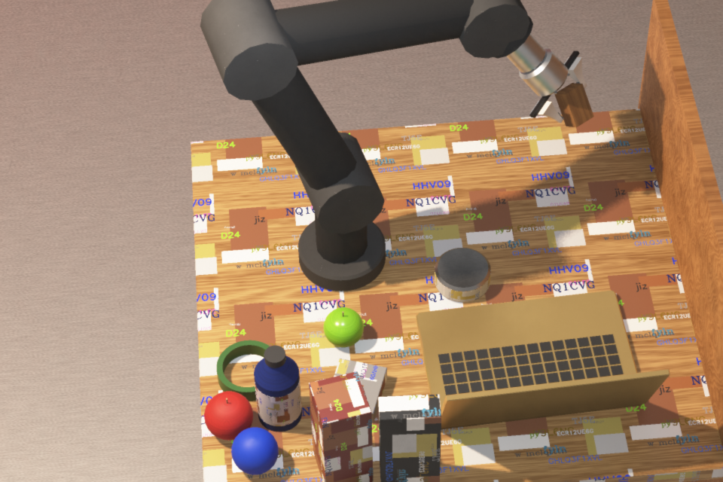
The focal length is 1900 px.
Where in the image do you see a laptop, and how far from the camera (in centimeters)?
(531, 358), 280.9 centimeters

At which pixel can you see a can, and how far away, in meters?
(462,274), 2.883 meters

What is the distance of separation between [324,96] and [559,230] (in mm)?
1198

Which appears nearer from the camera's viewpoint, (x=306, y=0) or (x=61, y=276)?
(x=61, y=276)

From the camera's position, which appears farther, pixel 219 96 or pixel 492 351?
pixel 219 96

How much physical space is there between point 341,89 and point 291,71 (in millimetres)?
1570

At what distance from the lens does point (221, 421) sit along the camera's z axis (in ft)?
8.85

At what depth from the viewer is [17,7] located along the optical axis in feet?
14.00

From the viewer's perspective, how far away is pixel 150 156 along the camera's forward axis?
397.6cm

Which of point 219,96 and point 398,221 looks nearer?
point 398,221

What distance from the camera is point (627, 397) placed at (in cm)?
269.8

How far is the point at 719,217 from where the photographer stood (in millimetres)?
2674

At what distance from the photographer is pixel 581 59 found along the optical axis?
9.305 ft

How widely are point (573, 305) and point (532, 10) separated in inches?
58.75

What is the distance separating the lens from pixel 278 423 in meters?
2.73

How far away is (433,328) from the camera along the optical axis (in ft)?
9.35

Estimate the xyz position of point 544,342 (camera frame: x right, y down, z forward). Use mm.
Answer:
(271, 150, 2828)

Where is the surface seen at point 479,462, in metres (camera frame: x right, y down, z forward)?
(0.168, 0.316, 2.712)

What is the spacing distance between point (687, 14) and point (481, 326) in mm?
1597
